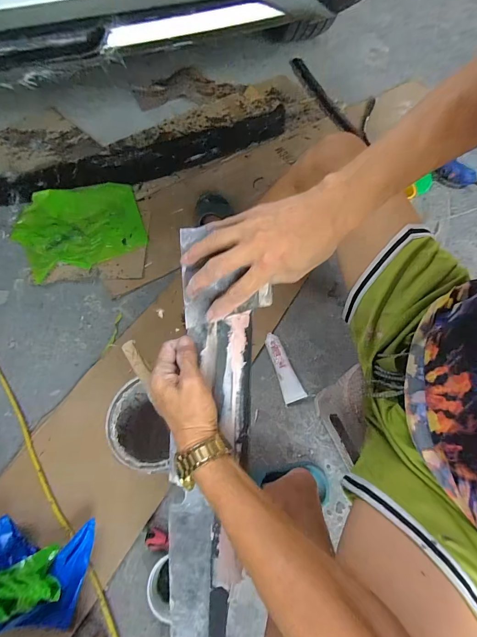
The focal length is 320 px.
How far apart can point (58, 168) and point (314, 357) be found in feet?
3.425

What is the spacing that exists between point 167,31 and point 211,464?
82.1cm

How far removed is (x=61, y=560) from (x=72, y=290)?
24.35 inches

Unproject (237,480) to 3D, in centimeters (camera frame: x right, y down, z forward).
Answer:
(-0.1, 14.5, 29.0)

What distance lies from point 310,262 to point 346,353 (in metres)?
0.570

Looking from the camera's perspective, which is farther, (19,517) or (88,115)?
(88,115)

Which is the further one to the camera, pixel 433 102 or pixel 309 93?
pixel 309 93

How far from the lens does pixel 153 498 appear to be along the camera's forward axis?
675 mm

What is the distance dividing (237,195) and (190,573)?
91.7cm

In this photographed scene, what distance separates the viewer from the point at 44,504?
0.653 metres

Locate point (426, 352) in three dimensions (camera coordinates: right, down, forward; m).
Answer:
(0.227, 0.040, 0.388)

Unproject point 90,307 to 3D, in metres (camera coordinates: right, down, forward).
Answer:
(-0.408, -0.032, 0.871)

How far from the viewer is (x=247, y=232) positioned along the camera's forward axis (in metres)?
0.292

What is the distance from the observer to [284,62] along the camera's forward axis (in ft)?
4.607

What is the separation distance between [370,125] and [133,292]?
1029 millimetres

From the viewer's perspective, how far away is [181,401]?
0.319 meters

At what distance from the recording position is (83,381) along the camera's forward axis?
0.764m

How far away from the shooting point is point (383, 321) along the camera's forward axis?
51.4 cm

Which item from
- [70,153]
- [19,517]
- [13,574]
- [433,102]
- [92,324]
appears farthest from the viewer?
[70,153]

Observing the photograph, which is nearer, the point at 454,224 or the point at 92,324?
the point at 92,324

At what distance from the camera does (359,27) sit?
1393 millimetres

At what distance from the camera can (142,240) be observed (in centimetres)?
94.6

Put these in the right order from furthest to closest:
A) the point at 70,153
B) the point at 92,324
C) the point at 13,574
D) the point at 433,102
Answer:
the point at 70,153 > the point at 92,324 > the point at 13,574 > the point at 433,102
